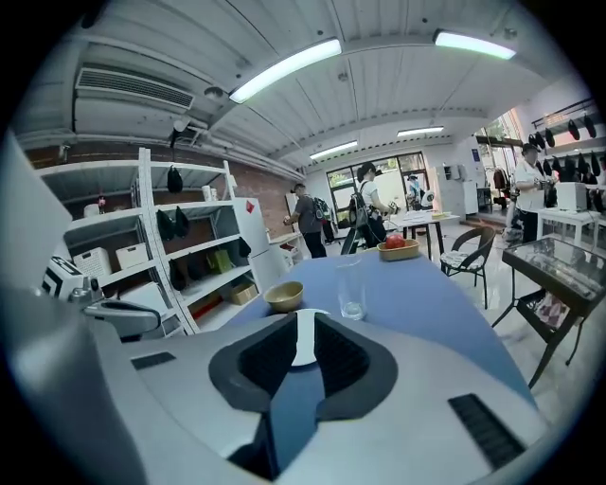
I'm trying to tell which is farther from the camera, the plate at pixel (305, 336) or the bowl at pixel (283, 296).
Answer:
The bowl
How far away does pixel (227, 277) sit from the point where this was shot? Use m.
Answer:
Approximately 1.485 metres
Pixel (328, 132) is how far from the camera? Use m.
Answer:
Approximately 2.755 metres
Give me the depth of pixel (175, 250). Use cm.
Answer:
Approximately 146.5 centimetres
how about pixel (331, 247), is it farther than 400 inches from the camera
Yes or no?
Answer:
No
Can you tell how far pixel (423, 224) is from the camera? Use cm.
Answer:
Approximately 130.1 centimetres
